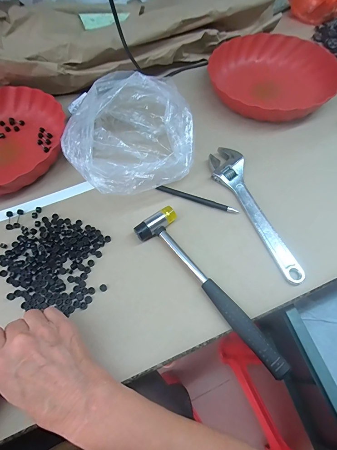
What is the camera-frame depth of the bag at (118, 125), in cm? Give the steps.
Edges: (60, 138), (193, 138)
Real size across the view ≈ 21.2 cm
Size in the image = 193 − 60 = 133 px
Focal length ≈ 260 px
Depth = focal length × real size ÷ size in the image = 260 × 21.2 ÷ 133 = 41.4 cm
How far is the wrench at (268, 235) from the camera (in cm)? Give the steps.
Edges: (220, 147), (294, 285)
Real size across the view ≈ 23.5 cm
Size in the image = √((294 − 220)² + (285 − 147)²) = 157 px
Depth = focal length × real size ÷ size in the image = 260 × 23.5 ÷ 157 = 38.9 cm
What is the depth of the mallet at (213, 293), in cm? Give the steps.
Edges: (155, 213), (280, 380)
Real size across the view ≈ 27.1 cm
Size in the image = √((280 − 155)² + (380 − 213)²) = 209 px
Depth = focal length × real size ÷ size in the image = 260 × 27.1 ÷ 209 = 33.7 cm
